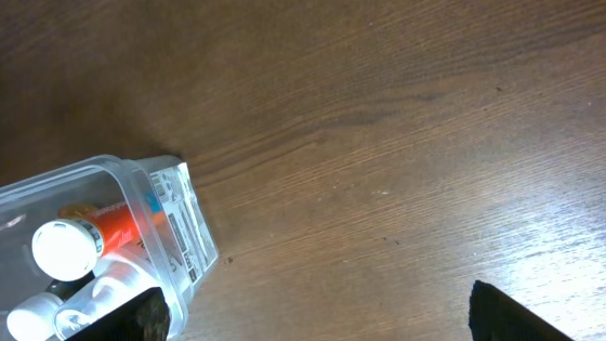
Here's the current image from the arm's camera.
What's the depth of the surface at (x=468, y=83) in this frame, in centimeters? Maybe 27 centimeters.
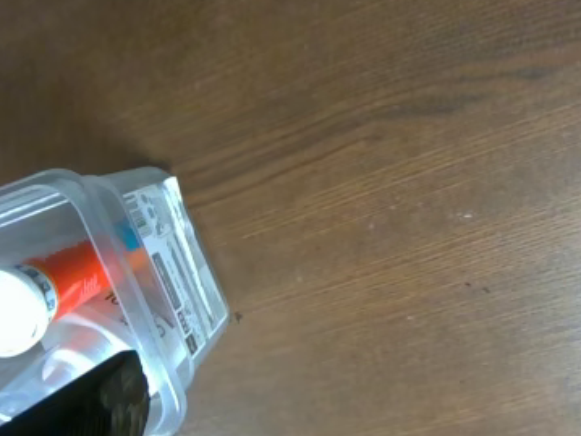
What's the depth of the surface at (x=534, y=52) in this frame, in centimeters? Maybe 26 centimeters.
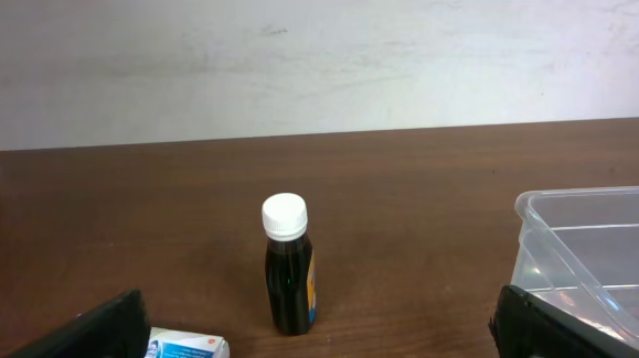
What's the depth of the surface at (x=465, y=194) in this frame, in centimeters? Maybe 44 centimeters.
